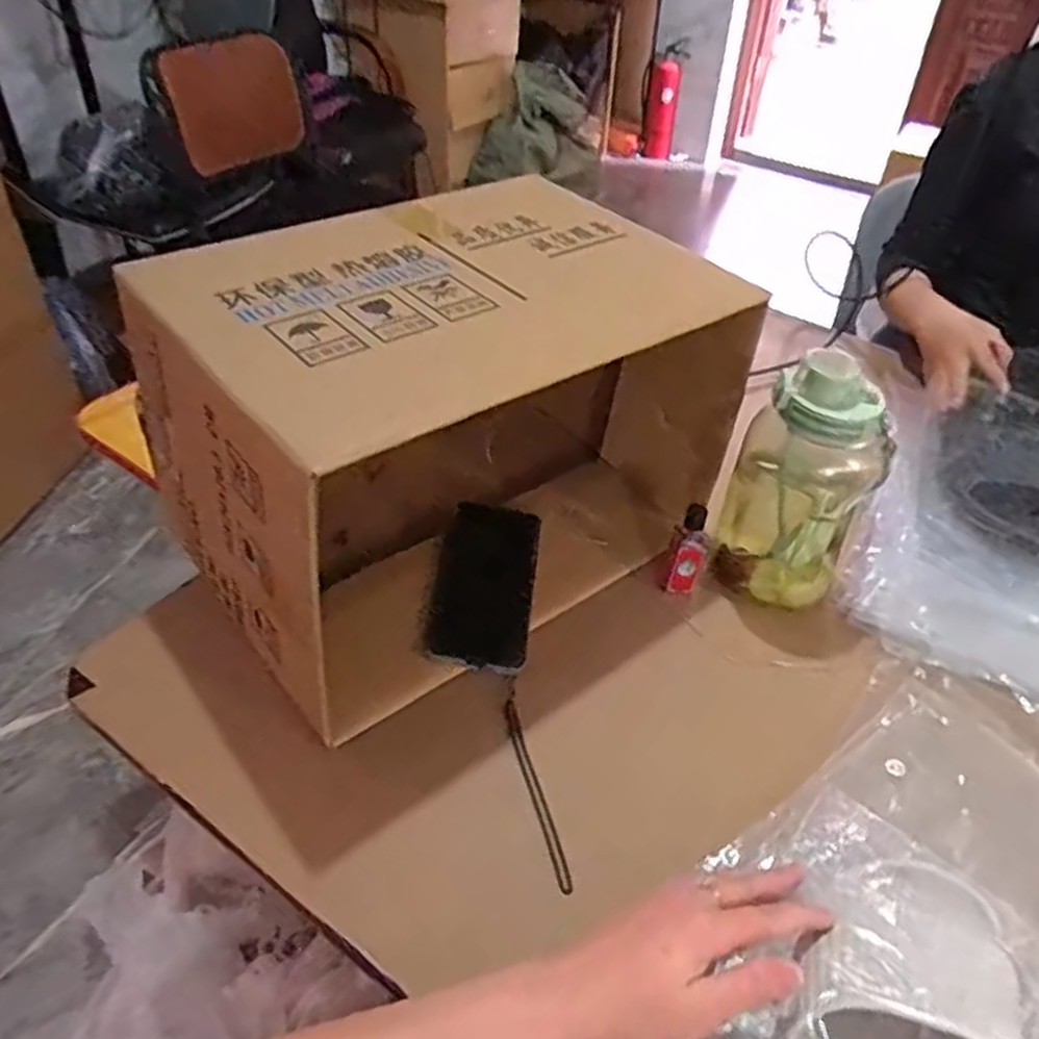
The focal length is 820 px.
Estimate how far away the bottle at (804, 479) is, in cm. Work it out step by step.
Endpoints: (851, 356), (732, 588)
Real size: about 21.2 cm
Size in the image = sqrt((851 - 732)^2 + (588 - 356)^2) = 261 px
Distance from the camera = focal length * real size / size in the image = 820 * 21.2 / 261 = 66.6 cm
